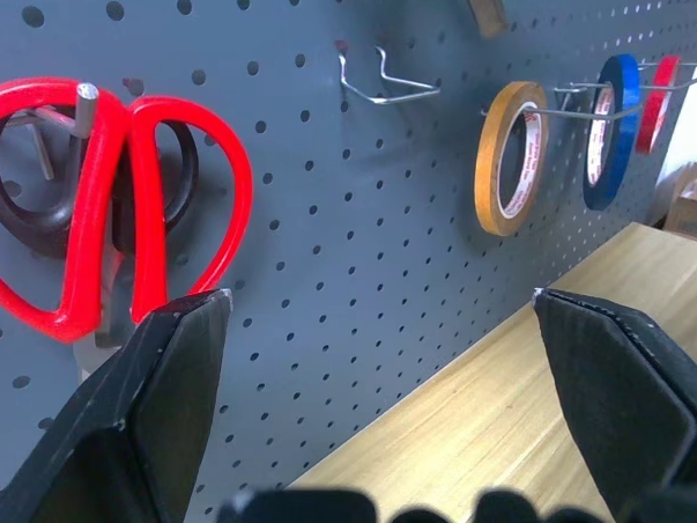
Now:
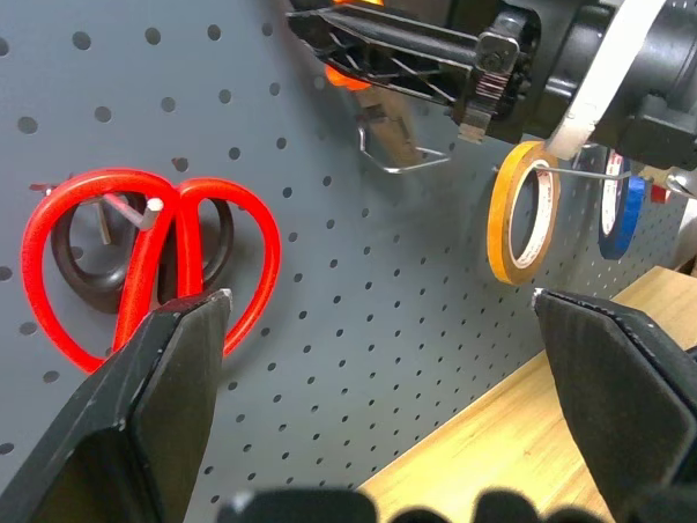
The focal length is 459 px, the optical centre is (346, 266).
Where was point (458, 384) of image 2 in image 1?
[440, 340]
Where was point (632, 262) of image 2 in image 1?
[611, 217]
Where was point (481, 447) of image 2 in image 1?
[464, 402]
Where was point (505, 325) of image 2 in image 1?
[488, 280]
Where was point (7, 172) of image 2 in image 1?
out of view
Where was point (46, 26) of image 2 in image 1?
out of view
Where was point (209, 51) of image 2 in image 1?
out of view
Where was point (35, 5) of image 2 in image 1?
out of view
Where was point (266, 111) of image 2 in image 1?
[234, 28]
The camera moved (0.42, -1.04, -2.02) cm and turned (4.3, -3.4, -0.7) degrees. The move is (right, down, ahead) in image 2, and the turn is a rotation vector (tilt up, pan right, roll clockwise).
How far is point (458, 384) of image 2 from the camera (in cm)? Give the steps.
Match in image 1: (440, 340)
Lens distortion: small
Without the rotation = (440, 340) rotated by (-4.3, 3.4, 0.7) degrees = (469, 379)
Disparity in x = 469 − 458 = 11 px
Pixels from centre = 469 − 346 = 123 px
Depth = (focal length × move right − pixels from centre × move ahead) ÷ disparity = (459 × 0.42 − 123 × (-2.02)) ÷ 11 = (192.78 − (-248.46)) ÷ 11 = 441.24 ÷ 11 = 40.1 cm
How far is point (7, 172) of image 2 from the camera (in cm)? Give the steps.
Match in image 1: out of view, so can't triangulate
Estimated depth ≈ 15.9 cm
